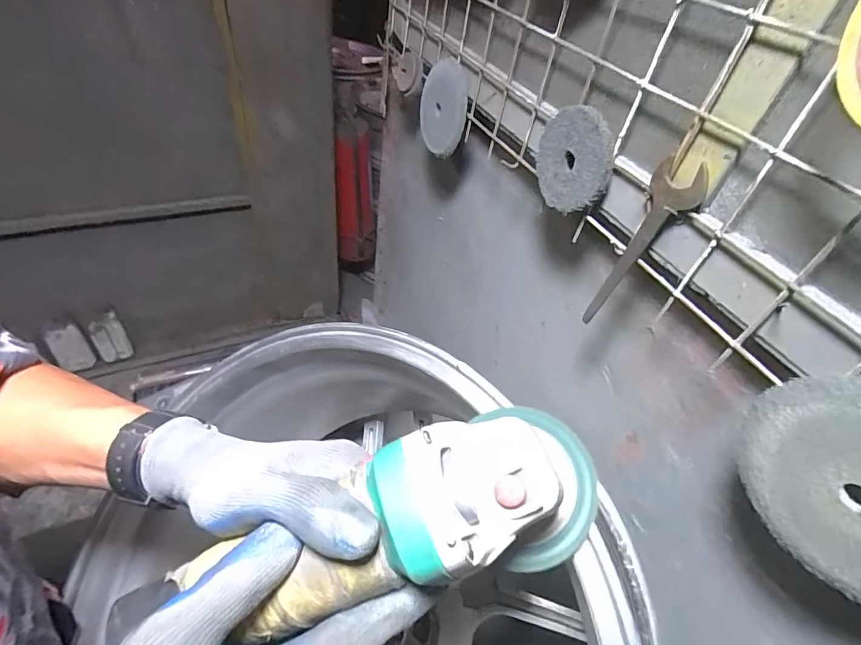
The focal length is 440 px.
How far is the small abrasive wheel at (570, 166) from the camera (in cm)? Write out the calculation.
Endpoints: (576, 104), (576, 212)
Real size ≈ 9.5 cm
Size in pixels = 212 - 104 = 108 px
Distance = focal length · real size / size in pixels = 440 · 9.5 / 108 = 38.7 cm
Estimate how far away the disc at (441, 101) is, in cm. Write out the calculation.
Endpoints: (449, 57), (437, 158)
Real size ≈ 13.0 cm
Size in pixels = √((449 - 437)² + (158 - 57)²) = 102 px
Distance = focal length · real size / size in pixels = 440 · 13.0 / 102 = 56.1 cm
